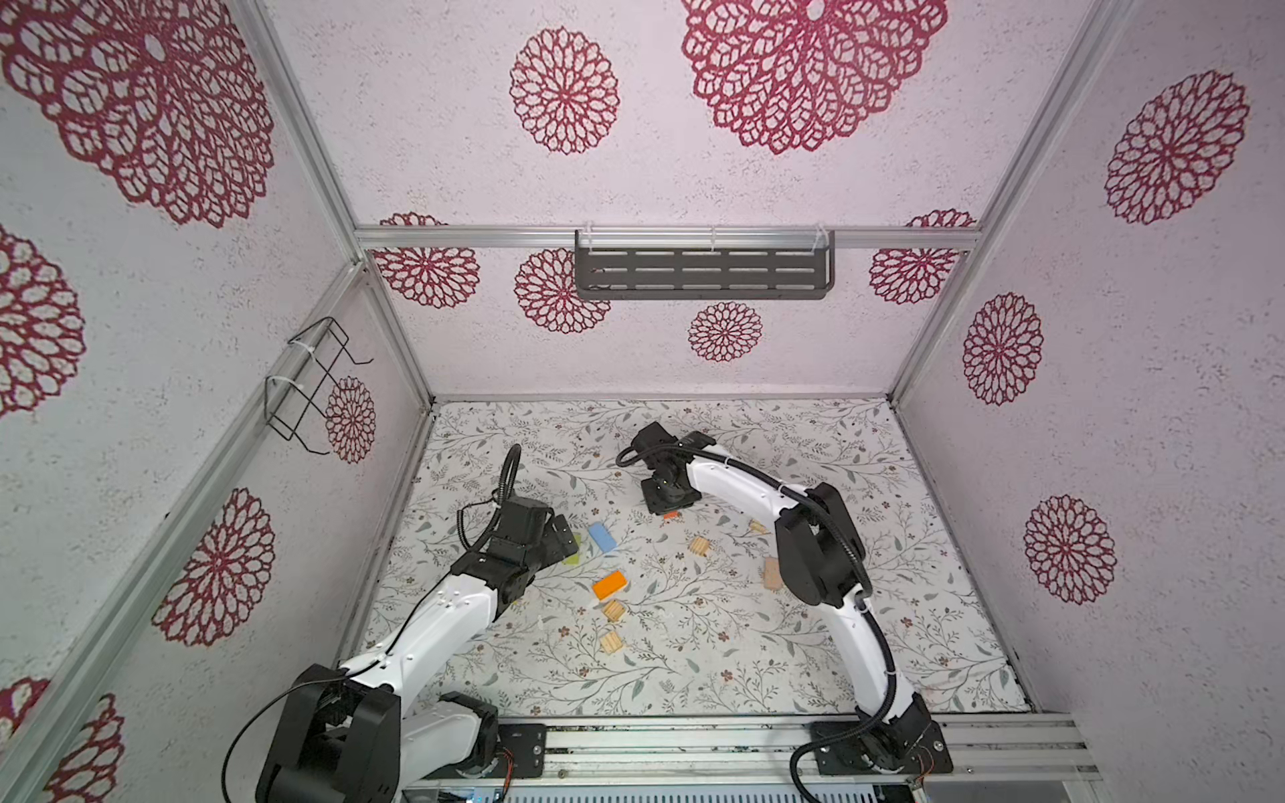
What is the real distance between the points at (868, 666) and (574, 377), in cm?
88.9
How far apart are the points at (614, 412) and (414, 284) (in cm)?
51.2
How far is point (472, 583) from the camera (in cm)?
59.1
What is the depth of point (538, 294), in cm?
106.7
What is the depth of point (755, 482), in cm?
65.3
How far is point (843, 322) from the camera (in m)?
1.132
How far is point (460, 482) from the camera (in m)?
1.082
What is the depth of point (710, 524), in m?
1.018
